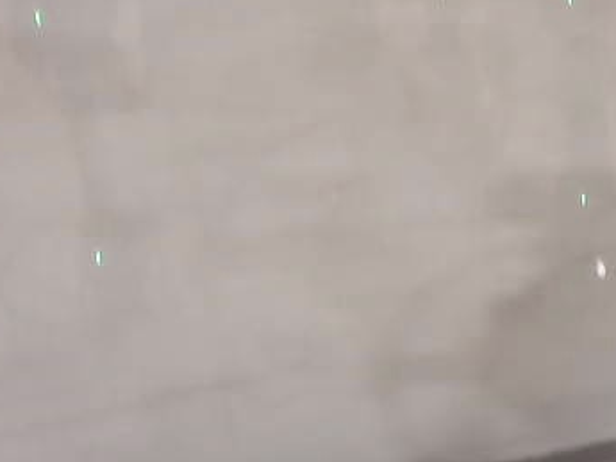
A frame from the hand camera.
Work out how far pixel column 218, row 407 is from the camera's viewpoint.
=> Approximately 39 cm.
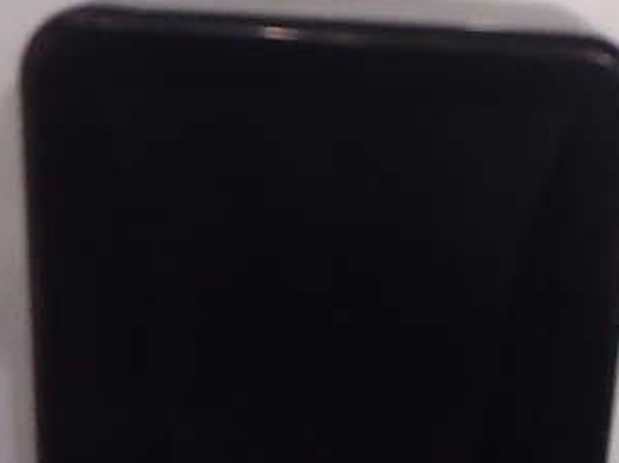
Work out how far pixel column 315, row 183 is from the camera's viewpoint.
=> Approximately 7 cm.
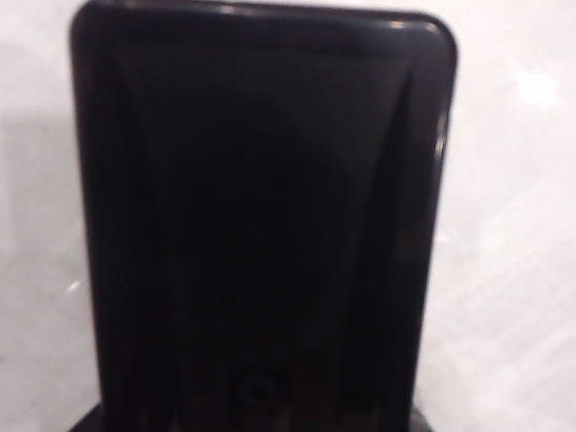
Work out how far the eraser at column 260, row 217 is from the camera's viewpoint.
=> Approximately 7 cm.
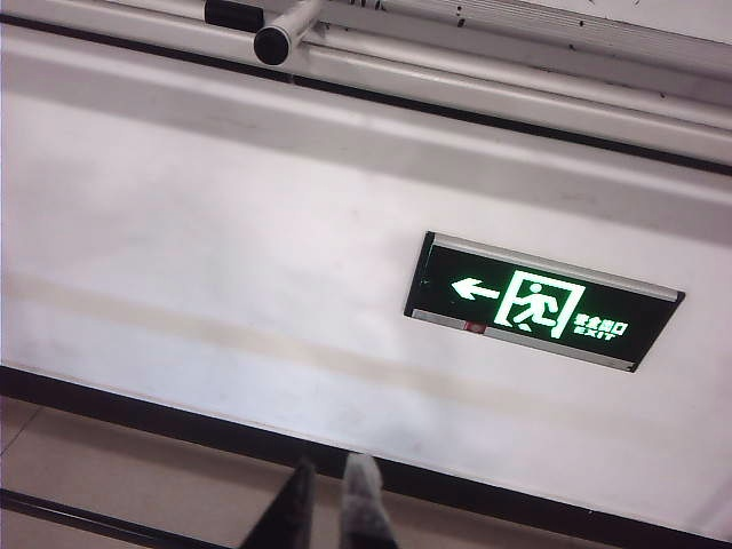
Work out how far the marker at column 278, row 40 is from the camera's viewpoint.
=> Approximately 23 cm.
